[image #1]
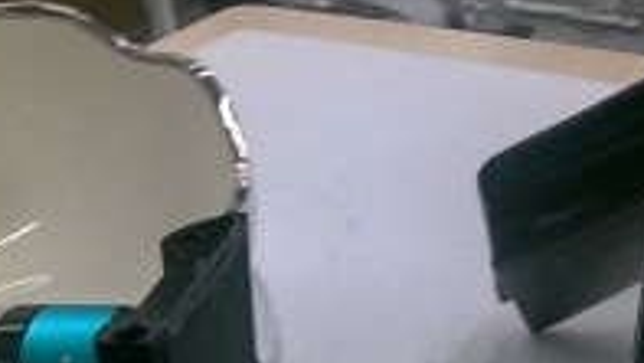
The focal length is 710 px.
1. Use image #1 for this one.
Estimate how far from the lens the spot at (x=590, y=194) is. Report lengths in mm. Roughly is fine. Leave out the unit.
173
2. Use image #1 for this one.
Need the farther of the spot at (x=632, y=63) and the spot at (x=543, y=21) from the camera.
spot at (x=543, y=21)
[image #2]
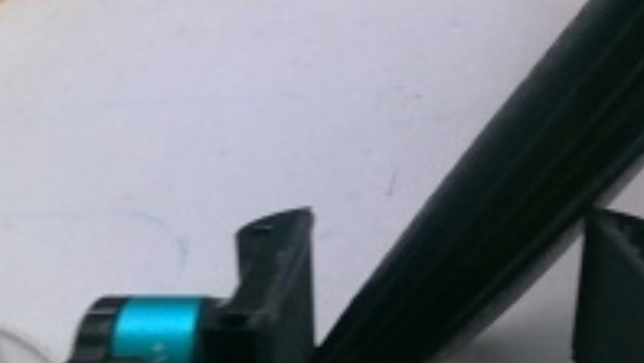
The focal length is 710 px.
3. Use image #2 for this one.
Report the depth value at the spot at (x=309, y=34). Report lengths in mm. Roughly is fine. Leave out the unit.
342
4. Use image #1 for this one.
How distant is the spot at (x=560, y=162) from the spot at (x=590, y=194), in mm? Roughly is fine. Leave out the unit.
11
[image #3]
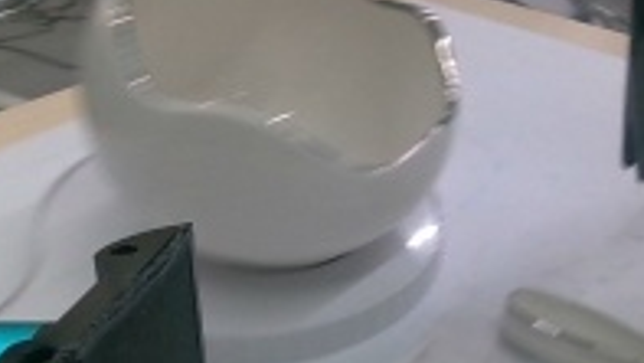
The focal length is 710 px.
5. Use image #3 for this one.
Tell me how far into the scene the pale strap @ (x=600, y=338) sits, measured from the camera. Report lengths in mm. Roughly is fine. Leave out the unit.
245
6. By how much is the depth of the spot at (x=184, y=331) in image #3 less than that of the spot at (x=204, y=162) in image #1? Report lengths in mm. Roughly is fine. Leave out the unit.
123
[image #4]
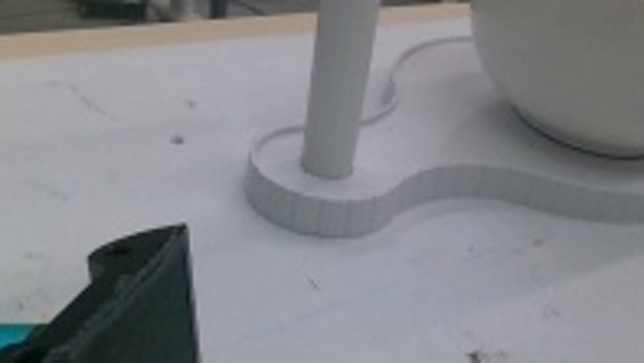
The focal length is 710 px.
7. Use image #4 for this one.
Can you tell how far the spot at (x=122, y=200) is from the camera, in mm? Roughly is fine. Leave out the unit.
260
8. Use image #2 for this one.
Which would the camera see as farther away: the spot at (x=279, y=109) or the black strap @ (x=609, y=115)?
spot at (x=279, y=109)
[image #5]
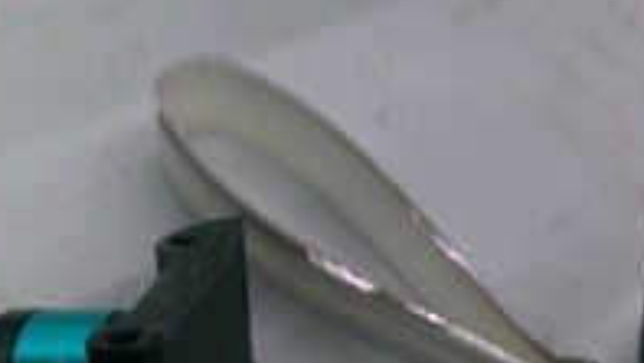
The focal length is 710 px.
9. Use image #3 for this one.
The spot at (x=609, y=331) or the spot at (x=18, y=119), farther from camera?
spot at (x=18, y=119)
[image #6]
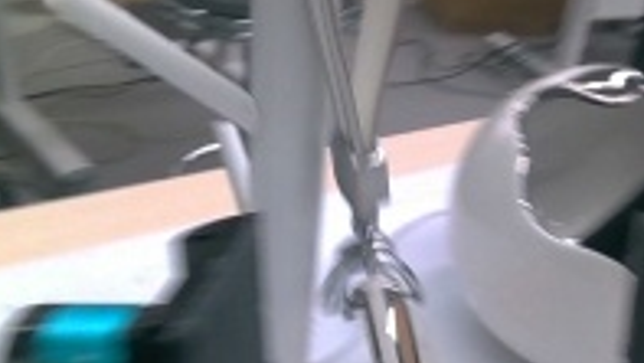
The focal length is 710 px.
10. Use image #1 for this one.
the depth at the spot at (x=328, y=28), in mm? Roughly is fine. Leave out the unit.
591
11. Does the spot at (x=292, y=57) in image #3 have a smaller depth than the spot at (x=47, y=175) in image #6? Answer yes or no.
yes
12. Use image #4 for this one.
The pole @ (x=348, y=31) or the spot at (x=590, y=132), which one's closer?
pole @ (x=348, y=31)
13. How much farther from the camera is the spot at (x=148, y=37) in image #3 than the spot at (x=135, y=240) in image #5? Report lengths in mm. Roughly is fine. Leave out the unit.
148
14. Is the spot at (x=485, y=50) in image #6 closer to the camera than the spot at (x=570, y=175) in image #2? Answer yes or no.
no
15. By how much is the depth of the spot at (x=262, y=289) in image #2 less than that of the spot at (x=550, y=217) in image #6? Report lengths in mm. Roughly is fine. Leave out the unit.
231
